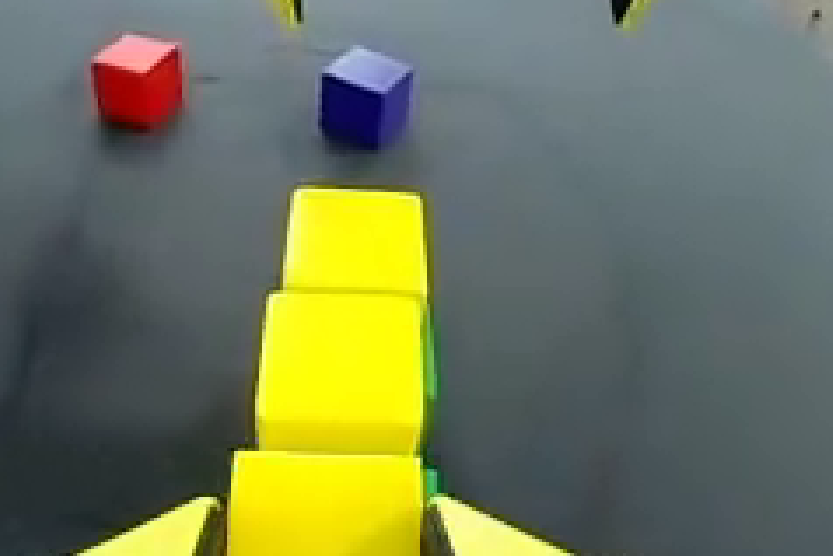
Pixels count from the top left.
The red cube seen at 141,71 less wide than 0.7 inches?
No.
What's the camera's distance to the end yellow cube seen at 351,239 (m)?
The depth of the end yellow cube seen at 351,239 is 0.160 metres.
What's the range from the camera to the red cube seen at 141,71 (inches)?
Along the camera's viewing axis, the red cube seen at 141,71 is 12.4 inches out.
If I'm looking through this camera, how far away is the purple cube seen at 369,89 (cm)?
The estimated depth of the purple cube seen at 369,89 from the camera is 31.1 centimetres.
